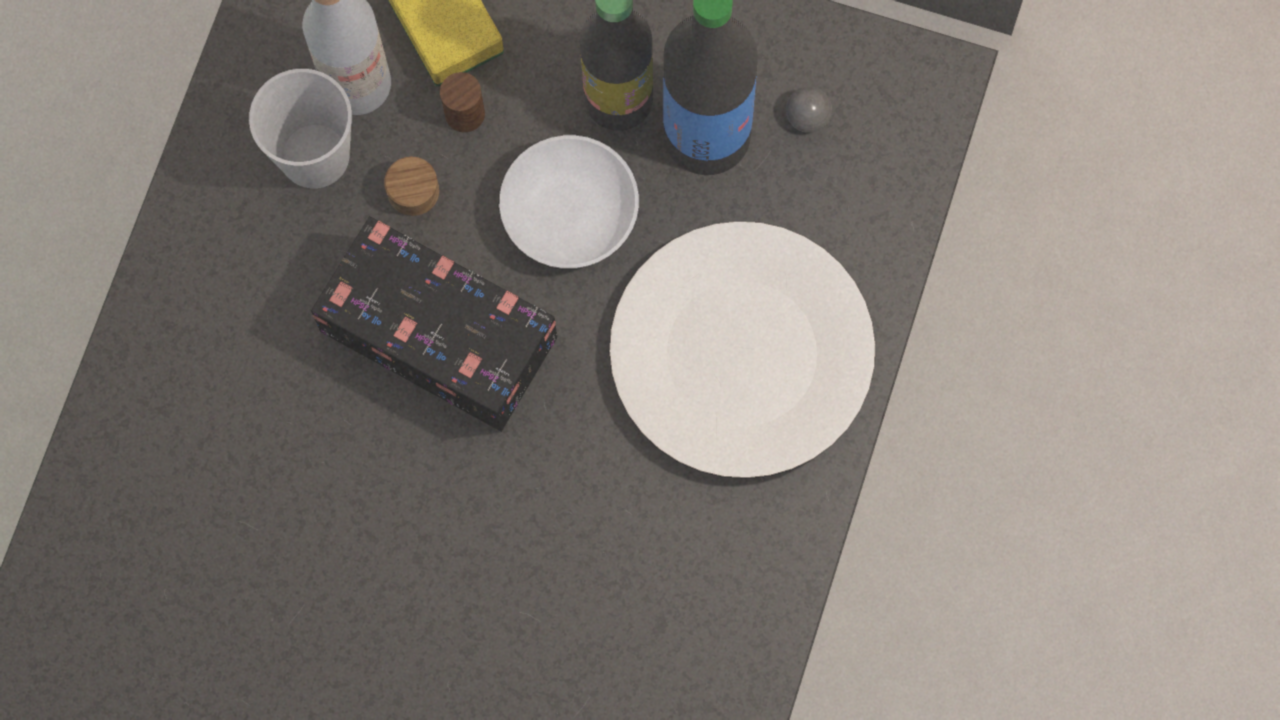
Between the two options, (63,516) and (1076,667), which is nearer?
(63,516)

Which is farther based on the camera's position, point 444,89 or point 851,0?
point 851,0

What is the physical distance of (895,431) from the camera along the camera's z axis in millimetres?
3018

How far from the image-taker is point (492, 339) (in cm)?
228.2

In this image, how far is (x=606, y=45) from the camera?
2.239m

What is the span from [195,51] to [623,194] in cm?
93.8

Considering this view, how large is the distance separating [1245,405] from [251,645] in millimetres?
1243

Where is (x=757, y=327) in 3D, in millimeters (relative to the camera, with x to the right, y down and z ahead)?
(100, -28, 2349)

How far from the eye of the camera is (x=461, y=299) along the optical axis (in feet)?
7.517

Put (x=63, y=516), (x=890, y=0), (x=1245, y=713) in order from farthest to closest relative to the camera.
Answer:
(x=890, y=0) > (x=1245, y=713) > (x=63, y=516)

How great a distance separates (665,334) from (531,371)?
0.396ft

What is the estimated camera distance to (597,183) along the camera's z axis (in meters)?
2.382

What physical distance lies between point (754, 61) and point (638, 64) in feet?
0.354

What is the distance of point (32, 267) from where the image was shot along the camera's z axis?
3075 mm

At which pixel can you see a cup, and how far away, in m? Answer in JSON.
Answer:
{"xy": [303, 126], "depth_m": 2.398}

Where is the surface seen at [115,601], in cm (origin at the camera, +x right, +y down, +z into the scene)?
(-43.7, 20.1, 229.7)

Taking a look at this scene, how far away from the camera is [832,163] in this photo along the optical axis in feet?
7.842

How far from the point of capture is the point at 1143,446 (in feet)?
9.877
